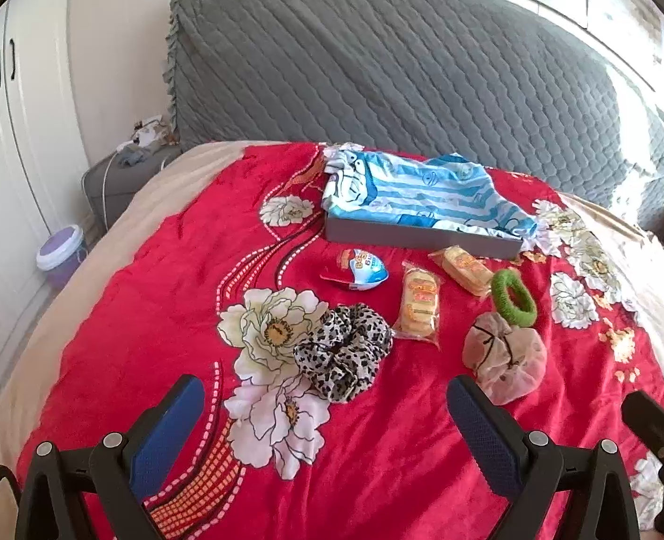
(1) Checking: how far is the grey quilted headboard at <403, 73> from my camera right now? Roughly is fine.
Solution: 629 mm
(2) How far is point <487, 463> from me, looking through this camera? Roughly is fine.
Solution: 67 mm
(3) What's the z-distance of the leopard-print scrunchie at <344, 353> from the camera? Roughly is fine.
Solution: 251 mm
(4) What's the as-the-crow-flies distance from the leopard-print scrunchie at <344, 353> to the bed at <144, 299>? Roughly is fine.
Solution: 242 mm
